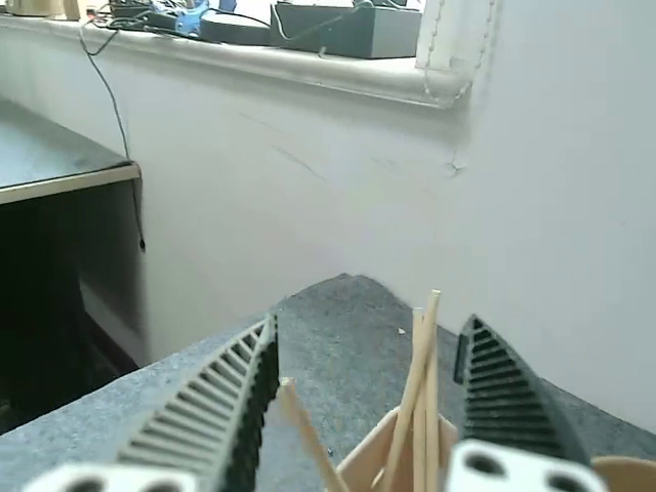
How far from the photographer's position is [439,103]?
0.452m

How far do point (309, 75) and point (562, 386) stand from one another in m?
0.437

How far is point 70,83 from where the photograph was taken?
3.685ft

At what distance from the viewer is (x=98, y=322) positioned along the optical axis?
4.765 feet

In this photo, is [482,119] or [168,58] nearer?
[482,119]

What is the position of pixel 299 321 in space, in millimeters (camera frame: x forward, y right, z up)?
(520, -30, -82)

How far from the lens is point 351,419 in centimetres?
41.2

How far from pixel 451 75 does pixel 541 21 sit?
0.280ft

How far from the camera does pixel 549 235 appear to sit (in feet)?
1.403

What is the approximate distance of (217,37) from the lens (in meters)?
0.679

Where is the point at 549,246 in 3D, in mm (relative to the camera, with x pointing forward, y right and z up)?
(431, 207, 2)

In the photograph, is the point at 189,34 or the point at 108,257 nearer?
the point at 189,34

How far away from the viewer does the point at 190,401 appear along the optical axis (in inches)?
3.58

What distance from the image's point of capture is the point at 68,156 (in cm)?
101.6

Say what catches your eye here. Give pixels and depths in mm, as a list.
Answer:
- dark desk (51, 169): 956 mm
- white wall (338, 196): 595 mm
- sill (309, 67): 550 mm

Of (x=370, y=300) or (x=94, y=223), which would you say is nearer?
(x=370, y=300)

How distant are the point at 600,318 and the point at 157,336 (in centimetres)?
100.6

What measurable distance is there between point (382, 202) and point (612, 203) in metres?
0.236
